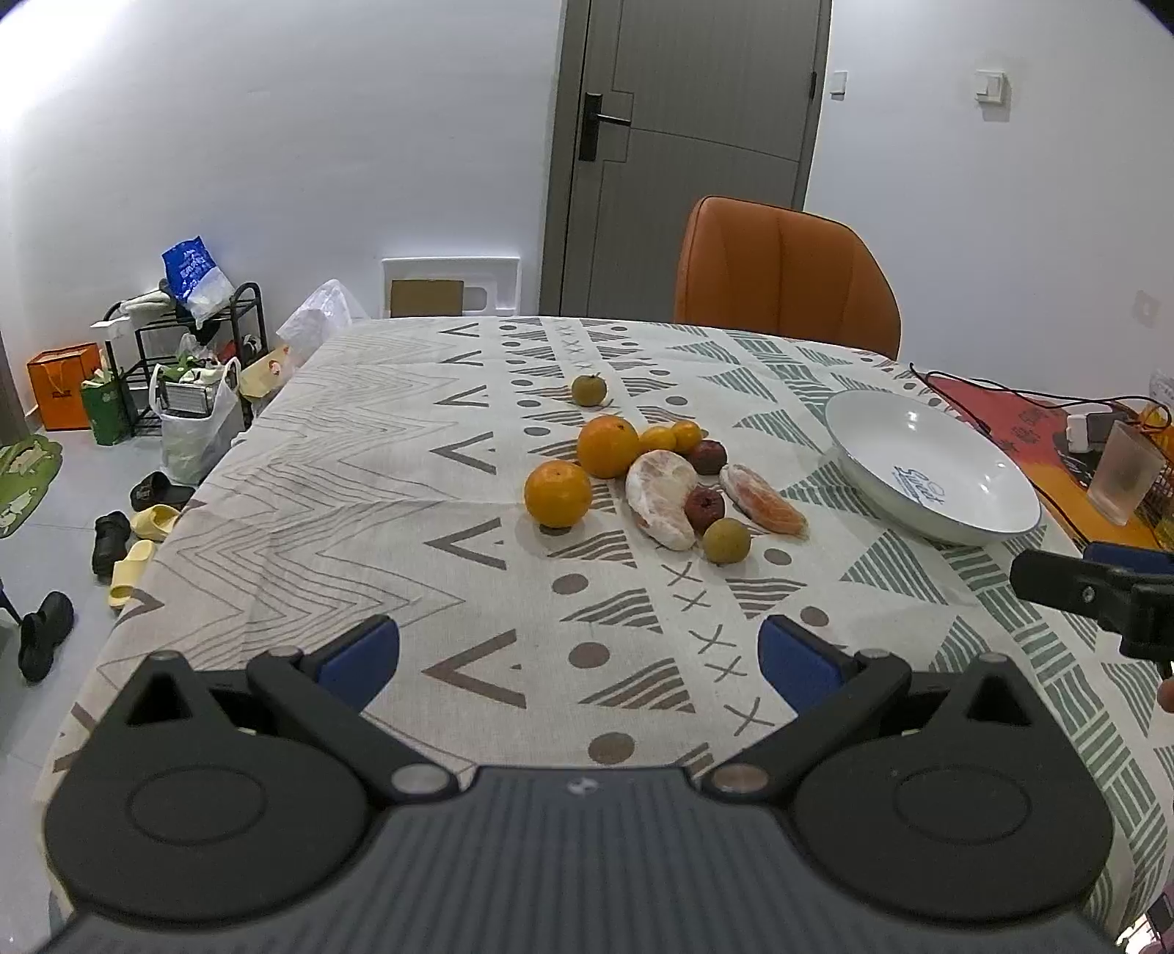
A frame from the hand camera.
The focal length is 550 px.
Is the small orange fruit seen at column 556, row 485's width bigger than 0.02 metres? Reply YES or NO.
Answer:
YES.
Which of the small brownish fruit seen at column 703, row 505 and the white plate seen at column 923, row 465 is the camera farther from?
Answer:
Farther: the white plate
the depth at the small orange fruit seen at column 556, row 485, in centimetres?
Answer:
29.6 centimetres from the camera.
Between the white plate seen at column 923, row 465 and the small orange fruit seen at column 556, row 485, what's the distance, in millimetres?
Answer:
Somewhere around 331 millimetres.
